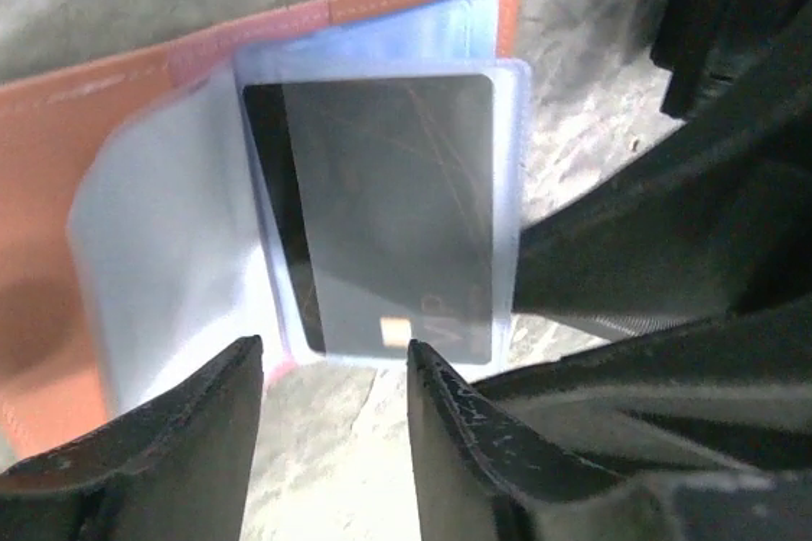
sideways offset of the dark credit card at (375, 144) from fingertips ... 1.0 centimetres to the right.
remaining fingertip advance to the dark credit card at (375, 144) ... 3.0 centimetres.
